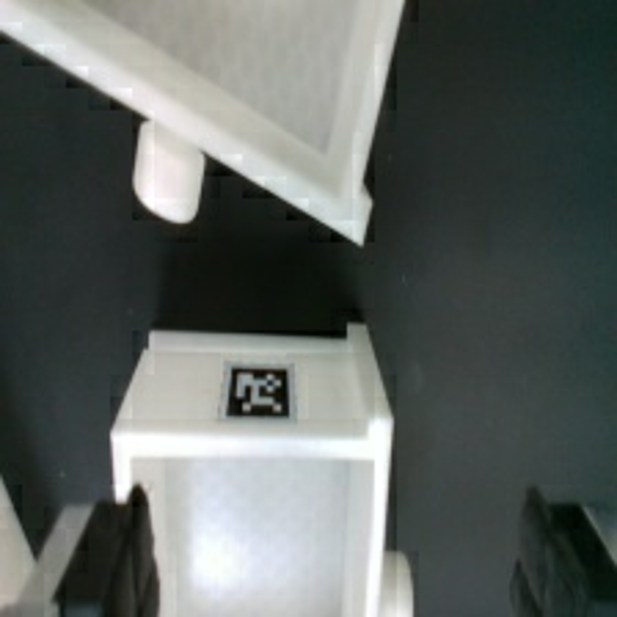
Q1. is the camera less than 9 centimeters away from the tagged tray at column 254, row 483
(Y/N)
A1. N

